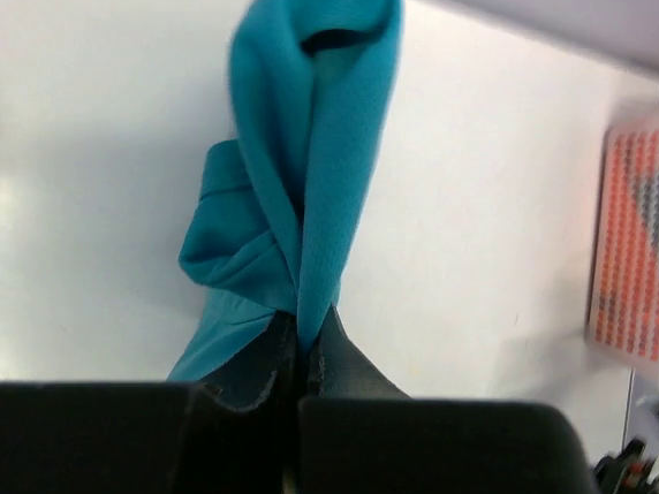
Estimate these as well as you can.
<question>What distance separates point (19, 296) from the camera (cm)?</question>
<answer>I'd say 25.4 centimetres.</answer>
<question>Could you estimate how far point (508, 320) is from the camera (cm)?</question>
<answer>The depth is 49.5 centimetres.</answer>
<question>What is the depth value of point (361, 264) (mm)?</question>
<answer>Approximately 379 millimetres.</answer>
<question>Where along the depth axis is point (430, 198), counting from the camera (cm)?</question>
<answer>Looks like 41.2 centimetres.</answer>
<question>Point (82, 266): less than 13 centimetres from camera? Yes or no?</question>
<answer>No.</answer>
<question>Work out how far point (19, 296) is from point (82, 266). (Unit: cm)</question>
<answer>Close to 3.6 centimetres.</answer>
